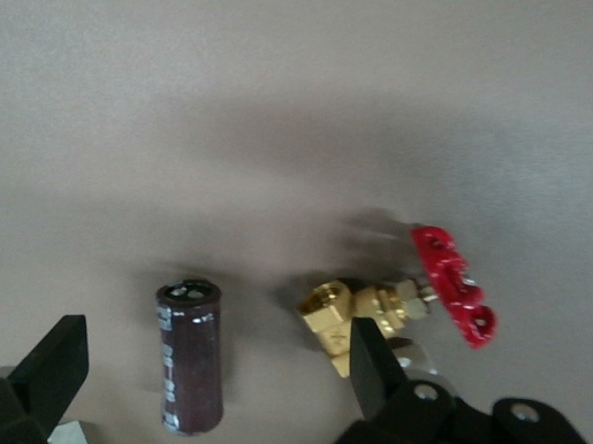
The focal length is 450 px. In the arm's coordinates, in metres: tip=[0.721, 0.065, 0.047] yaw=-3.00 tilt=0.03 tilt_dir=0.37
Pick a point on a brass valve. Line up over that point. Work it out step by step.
Brass valve: at (328, 311)
Going straight down, the gripper lands at: (228, 292)
Offset right in the picture ≈ 0.045 m
Offset up in the picture ≈ 0.001 m
Picture right, in the arm's axes = (cos(yaw), sin(yaw)) = (cos(-3.00), sin(-3.00)) = (-0.990, -0.141)
Picture up, in the arm's axes = (-sin(yaw), cos(yaw)) = (0.141, -0.990)
Move = offset right × picture right + offset up × picture up = 0.045 × (-0.990, -0.141) + 0.001 × (0.141, -0.990) = (-0.044, -0.007) m
Target = tip + move = (0.721, 0.065) + (-0.044, -0.007) = (0.677, 0.058) m
Distance to move = √((-0.044)² + (-0.007)²) = 0.045 m
Lined up before moving (within 0.02 m)? 0.045 ≥ 0.02, so no
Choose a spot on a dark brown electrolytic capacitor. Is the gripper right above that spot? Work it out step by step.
Dark brown electrolytic capacitor: at (188, 305)
Going straight down, the gripper lands at: (228, 292)
Offset right in the picture ≈ -0.015 m
Offset up in the picture ≈ 0.005 m, after correcting for the viewing angle (in raw pixels, the point is below the landing spot)
Picture right, in the arm's axes = (cos(yaw), sin(yaw)) = (cos(-3.00), sin(-3.00)) = (-0.990, -0.141)
Picture up, in the arm's axes = (-sin(yaw), cos(yaw)) = (0.141, -0.990)
Move = offset right × picture right + offset up × picture up = -0.015 × (-0.990, -0.141) + 0.005 × (0.141, -0.990) = (0.016, -0.003) m
Target = tip + move = (0.721, 0.065) + (0.016, -0.003) = (0.737, 0.062) m
Distance to move = √(0.016² + (-0.003)²) = 0.016 m
Lined up (within 0.02 m)? 0.016 < 0.02, so yes
